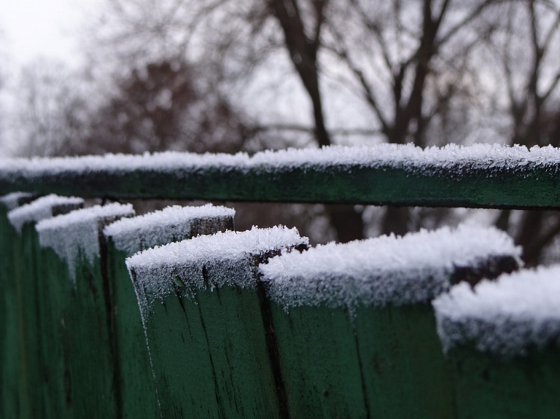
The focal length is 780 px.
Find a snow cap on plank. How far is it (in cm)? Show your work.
Position in the image: (382, 267)
Opposite edges: (268, 286), (518, 247)
Size in the image = √((518 - 268)² + (286 - 247)²) = 253 px
Actual size ≈ 10.0 cm
Depth = focal length · actual size / size in the image = 780 · 10.0 / 253 = 30.8 cm
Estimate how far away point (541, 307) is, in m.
0.27
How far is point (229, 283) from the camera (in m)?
0.39
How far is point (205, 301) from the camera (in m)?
0.41
